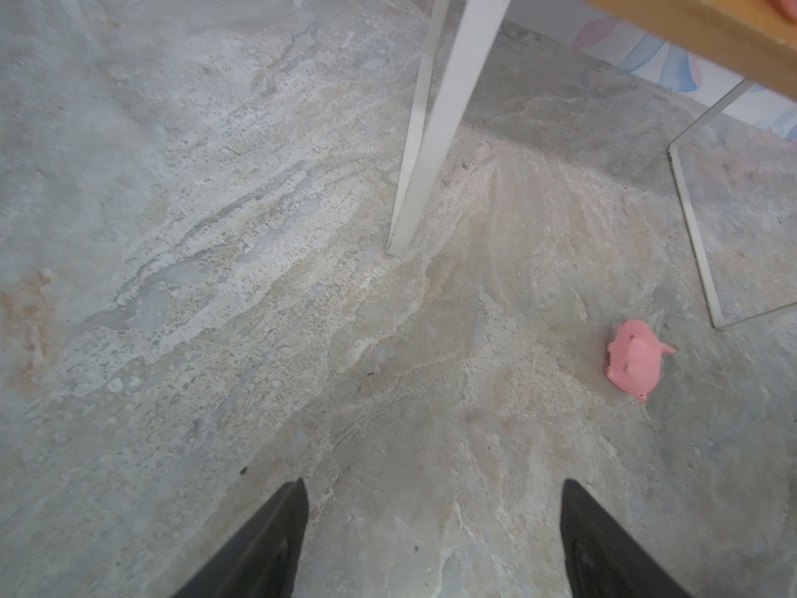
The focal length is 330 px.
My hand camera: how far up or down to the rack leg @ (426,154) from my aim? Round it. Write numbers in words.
Eight centimetres up.

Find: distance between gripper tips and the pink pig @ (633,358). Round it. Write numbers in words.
Eighteen centimetres.

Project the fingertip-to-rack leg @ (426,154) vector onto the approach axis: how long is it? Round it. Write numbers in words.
Ten centimetres.

